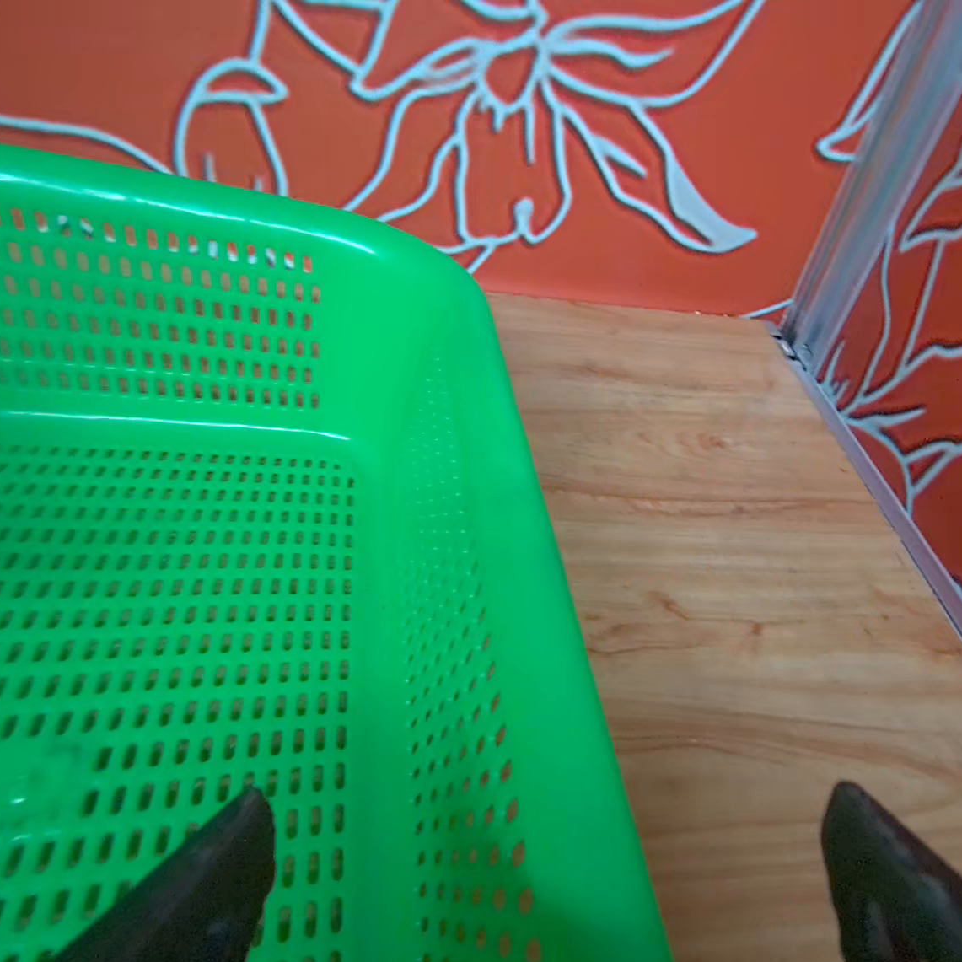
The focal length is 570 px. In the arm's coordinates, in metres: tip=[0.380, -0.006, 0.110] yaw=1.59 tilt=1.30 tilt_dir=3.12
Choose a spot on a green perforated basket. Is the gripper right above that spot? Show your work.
Green perforated basket: pixel (159, 550)
Spot straight below the gripper: (532, 876)
Offset right in the picture ~ -0.147 m
Offset up in the picture ~ 0.117 m
Picture right, in the arm's axes = (cos(yaw), sin(yaw)) = (cos(1.59), sin(1.59)) = (-0.019, 1.000)
Picture up, in the arm's axes = (-sin(yaw), cos(yaw)) = (-1.000, -0.019)
Move = offset right * picture right + offset up * picture up = -0.147 * (-0.019, 1.000) + 0.117 * (-1.000, -0.019) = (-0.114, -0.149) m
Target = tip + move = (0.380, -0.006) + (-0.114, -0.149) = (0.266, -0.155) m
Length of the move = sqrt((-0.114)**2 + (-0.149)**2) = 0.188 m
Lined up (within 0.02 m)? 0.188 >= 0.02, so no
